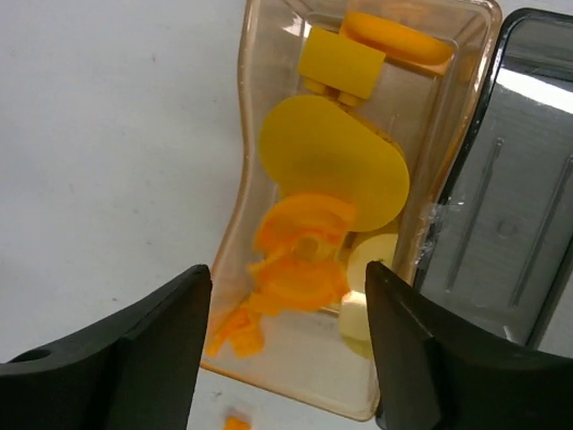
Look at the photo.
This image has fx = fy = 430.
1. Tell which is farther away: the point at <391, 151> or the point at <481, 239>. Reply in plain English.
Probably the point at <481, 239>.
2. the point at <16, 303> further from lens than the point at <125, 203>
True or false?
True.
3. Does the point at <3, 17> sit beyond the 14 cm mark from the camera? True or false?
True.
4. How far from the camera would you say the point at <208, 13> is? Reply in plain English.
Roughly 21.1 cm.
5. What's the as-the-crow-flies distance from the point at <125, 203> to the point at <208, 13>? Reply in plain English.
11.5 cm or so.
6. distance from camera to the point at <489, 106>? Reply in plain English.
Roughly 18.8 cm.
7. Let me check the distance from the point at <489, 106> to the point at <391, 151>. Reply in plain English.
6.4 cm or so.
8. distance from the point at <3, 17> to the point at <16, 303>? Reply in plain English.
About 18.0 cm apart.
